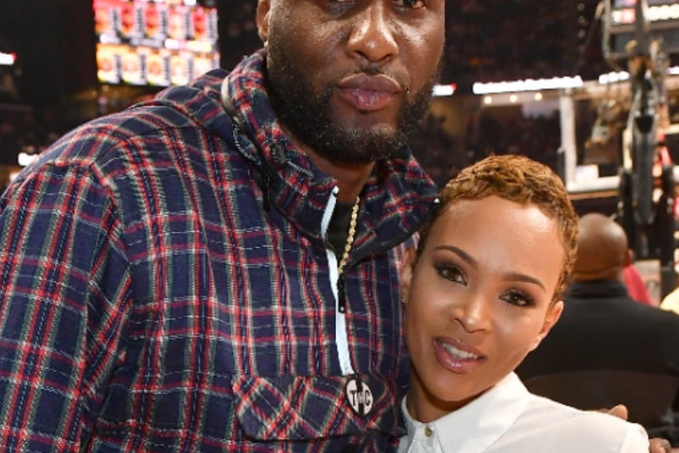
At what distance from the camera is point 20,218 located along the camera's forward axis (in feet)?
4.39

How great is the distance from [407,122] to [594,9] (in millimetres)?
20202

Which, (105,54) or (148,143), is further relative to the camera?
(105,54)

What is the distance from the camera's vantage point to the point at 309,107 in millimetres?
1571

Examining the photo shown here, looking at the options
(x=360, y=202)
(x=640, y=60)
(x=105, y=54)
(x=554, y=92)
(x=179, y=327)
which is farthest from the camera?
(x=554, y=92)

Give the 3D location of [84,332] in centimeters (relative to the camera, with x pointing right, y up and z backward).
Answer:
(-29, -12, -133)

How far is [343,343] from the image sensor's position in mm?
1558

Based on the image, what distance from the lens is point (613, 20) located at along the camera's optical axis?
824 centimetres

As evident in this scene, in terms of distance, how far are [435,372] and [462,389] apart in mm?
64

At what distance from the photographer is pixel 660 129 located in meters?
8.72

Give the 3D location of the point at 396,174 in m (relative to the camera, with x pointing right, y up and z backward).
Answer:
(0.09, 0.08, -1.82)

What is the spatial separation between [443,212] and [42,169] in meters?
0.67

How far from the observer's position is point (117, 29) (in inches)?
703

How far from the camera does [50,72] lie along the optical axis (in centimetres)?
2112

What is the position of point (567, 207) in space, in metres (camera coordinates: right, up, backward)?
(0.35, 0.03, -1.82)

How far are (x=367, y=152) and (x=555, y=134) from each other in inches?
785

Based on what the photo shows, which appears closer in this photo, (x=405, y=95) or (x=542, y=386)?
(x=405, y=95)

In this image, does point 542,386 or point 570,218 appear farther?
point 542,386

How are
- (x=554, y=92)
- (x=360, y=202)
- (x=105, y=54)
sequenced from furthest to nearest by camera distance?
(x=554, y=92) → (x=105, y=54) → (x=360, y=202)

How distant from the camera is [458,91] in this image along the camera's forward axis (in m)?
21.6

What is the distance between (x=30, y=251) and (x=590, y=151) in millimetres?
7964

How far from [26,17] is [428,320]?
814 inches

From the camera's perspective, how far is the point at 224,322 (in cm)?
143
